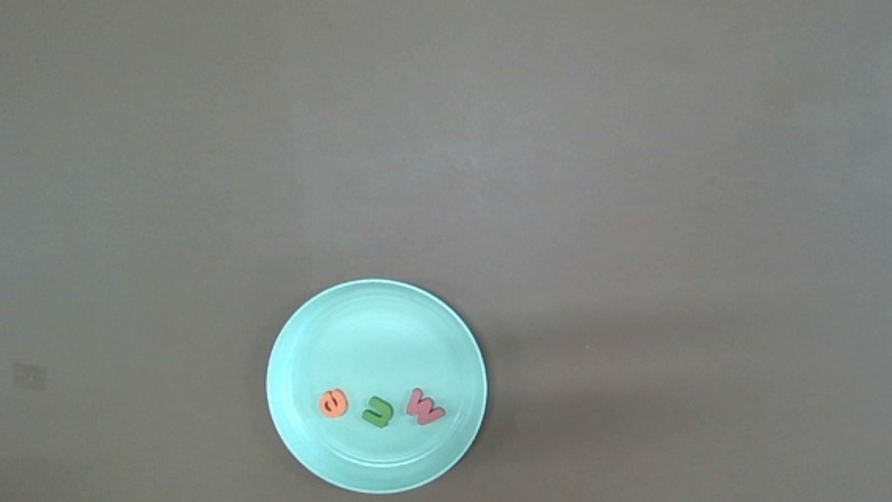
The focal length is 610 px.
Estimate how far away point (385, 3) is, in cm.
53.1
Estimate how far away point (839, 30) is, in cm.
53.5
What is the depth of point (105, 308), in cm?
56.0
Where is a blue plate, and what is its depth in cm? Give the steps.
Position in the image: (377, 371)
Edge pixels: (267, 386), (486, 386)
Span in pixels = 486 − 267 = 219 px
Physical span ≈ 19.8 cm
Depth = focal length × physical span / span in pixels = 610 × 19.8 / 219 = 55.2 cm
